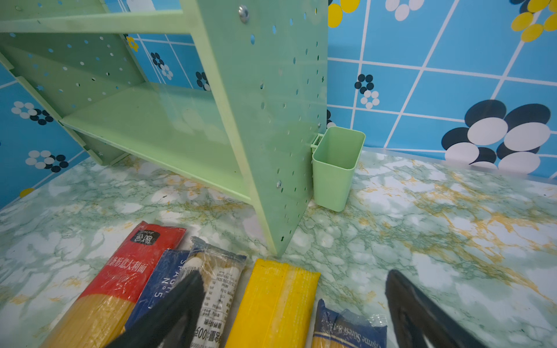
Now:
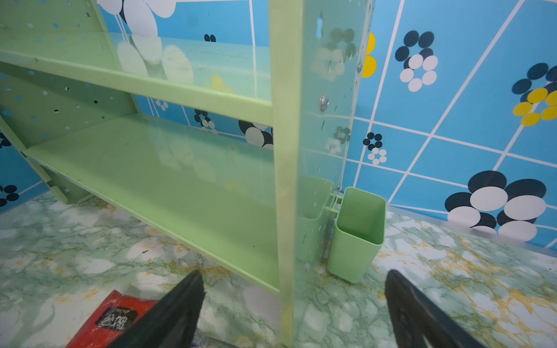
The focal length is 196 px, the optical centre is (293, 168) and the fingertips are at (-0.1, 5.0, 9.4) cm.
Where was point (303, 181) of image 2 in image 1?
[237, 93]
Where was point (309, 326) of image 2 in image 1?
[295, 243]
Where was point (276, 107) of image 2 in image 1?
[185, 13]
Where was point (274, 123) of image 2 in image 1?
[189, 30]
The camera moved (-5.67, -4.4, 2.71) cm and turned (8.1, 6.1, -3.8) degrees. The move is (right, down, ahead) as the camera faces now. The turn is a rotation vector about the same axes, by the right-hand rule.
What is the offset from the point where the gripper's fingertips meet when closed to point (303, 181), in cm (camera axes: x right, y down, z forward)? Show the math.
Same point in image 1: (237, 93)
Lens distortion: small
With the camera's turn undone = (237, 93) rotated by (-8.1, -6.1, 3.8) degrees = (221, 117)
Disparity in x = 221 - 303 = -82 px
Pixels from centre = 221 - 293 = -72 px
Depth = (focal length * move right - pixels from centre * move ahead) / disparity = (196 * (-5.67) - (-72) * 2.71) / (-82) = (-1111.32 - (-195.12)) / (-82) = -916.2 / (-82) = 11.2 cm
Right of the camera = (x - centre x) * depth / focal length = (303 - 293) * 11.2 / 196 = 0.6 cm
Down from the camera = (y - centre y) * depth / focal length = (181 - 168) * 11.2 / 196 = 0.7 cm
Offset = (right, down, depth) - fingertips = (0.6, 0.7, 11.2) - (-0.1, 5.0, 9.4) = (0.7, -4.3, 1.8) cm
Between the fingers? no
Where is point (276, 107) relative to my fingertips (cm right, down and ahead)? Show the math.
Same point in image 1: (185, 13)
Lens distortion: small
With the camera's turn undone = (185, 13) rotated by (-8.1, -6.1, 3.8) degrees = (178, 39)
Disparity in x = 178 - 276 = -98 px
Pixels from centre = 178 - 293 = -115 px
Depth = (focal length * move right - pixels from centre * move ahead) / disparity = (196 * (-5.67) - (-115) * 2.71) / (-98) = (-1111.32 - (-311.65)) / (-98) = -799.67 / (-98) = 8.2 cm
Right of the camera = (x - centre x) * depth / focal length = (276 - 293) * 8.2 / 196 = -0.7 cm
Down from the camera = (y - centre y) * depth / focal length = (107 - 168) * 8.2 / 196 = -2.6 cm
Offset = (right, down, depth) - fingertips = (-0.7, -2.6, 8.2) - (-0.1, 5.0, 9.4) = (-0.6, -7.6, -1.2) cm
Between the fingers? no
